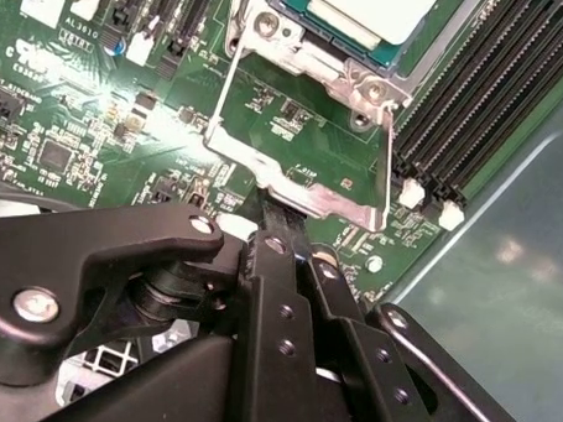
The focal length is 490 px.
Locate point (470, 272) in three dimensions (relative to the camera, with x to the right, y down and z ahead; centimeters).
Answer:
(7.6, 2.5, 20.4)

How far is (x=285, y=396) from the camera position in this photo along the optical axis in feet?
0.23

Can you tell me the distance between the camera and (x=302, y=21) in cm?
17.5

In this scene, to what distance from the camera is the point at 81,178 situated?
7.91 inches

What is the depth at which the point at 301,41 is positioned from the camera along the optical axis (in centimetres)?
17.7

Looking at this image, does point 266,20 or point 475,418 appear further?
point 266,20

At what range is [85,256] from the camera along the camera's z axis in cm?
8.1

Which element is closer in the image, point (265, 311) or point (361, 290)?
point (265, 311)

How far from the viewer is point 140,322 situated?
10.2cm

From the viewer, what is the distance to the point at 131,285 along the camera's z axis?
0.343 ft

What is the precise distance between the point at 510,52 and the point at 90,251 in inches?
6.67

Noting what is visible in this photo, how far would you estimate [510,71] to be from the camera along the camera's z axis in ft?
0.63

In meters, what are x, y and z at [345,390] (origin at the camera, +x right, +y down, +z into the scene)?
(0.012, 0.034, 0.091)

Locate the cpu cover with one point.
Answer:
(342, 206)

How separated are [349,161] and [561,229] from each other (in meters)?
0.08

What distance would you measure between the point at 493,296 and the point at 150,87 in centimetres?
15.1

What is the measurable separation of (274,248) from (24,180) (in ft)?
0.43
